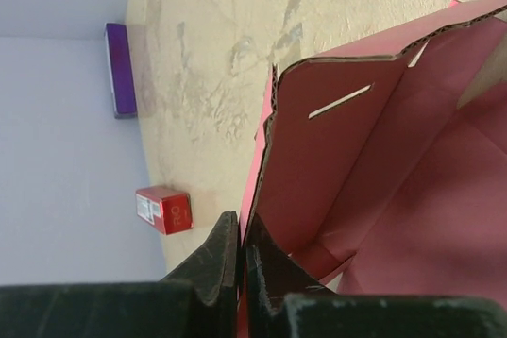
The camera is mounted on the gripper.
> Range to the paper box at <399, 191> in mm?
170 mm
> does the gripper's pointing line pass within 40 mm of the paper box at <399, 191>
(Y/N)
N
